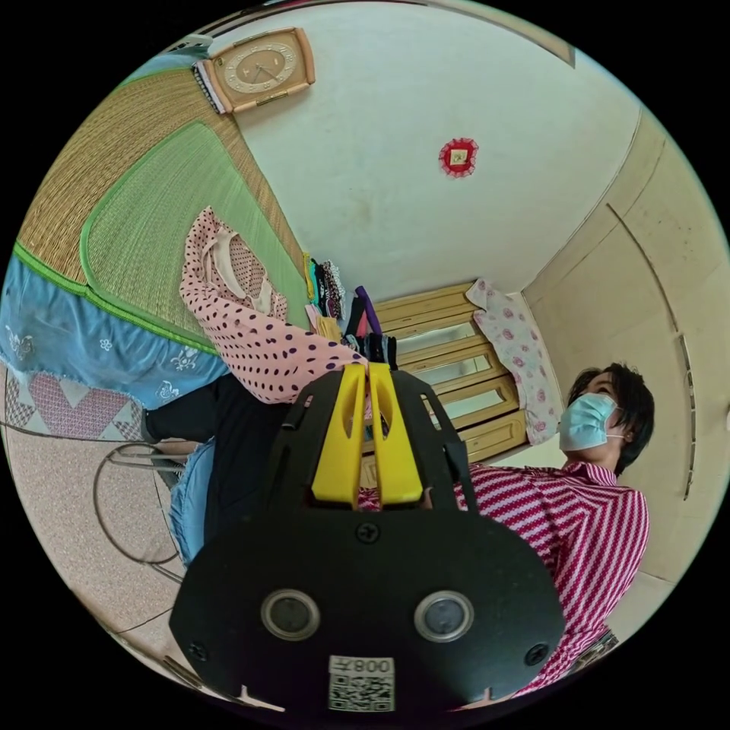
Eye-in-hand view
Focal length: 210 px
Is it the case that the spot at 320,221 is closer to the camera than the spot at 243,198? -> nope
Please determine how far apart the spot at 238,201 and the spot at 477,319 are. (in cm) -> approx. 261 cm
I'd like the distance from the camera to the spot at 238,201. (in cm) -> approx. 62 cm
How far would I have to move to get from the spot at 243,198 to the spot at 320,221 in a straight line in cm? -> approx. 82 cm
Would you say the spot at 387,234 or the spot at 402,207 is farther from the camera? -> the spot at 387,234
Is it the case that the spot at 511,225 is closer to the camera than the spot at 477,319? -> yep
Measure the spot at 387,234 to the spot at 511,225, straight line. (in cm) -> approx. 141 cm
